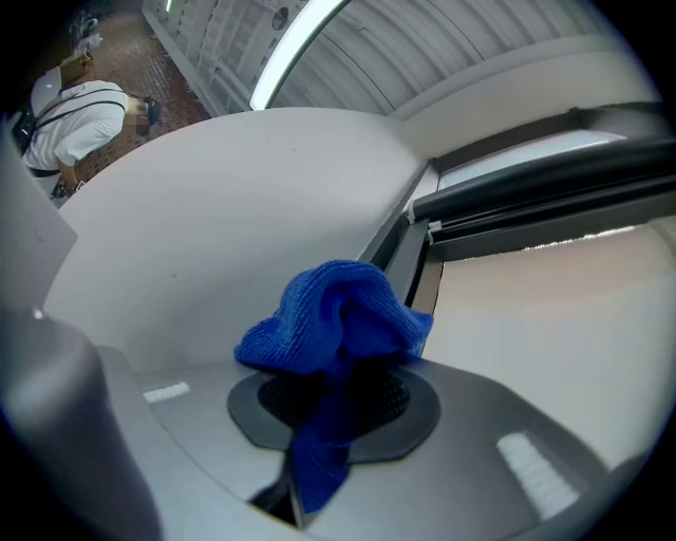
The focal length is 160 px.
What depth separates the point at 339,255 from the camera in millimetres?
222

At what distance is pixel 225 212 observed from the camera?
0.141 meters

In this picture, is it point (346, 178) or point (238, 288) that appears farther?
point (346, 178)

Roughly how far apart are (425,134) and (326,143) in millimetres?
879

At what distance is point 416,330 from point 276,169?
0.750 ft

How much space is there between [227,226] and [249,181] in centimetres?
6.3

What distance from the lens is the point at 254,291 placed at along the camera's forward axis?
0.490ft

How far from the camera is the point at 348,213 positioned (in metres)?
0.251

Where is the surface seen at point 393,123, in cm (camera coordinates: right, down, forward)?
(24.5, -63.7, 54.8)

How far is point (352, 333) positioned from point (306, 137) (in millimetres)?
295

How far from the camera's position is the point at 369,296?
71 millimetres

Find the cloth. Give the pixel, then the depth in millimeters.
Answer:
[333, 316], 70 millimeters

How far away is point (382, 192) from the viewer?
13.24 inches

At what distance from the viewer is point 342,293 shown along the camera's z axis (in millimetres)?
73

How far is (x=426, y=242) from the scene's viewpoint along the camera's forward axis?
0.650ft

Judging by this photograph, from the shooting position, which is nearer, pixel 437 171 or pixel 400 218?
pixel 400 218

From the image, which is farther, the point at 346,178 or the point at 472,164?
the point at 472,164

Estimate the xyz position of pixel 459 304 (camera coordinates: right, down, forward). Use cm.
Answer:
(15.2, 4.9, 16.8)
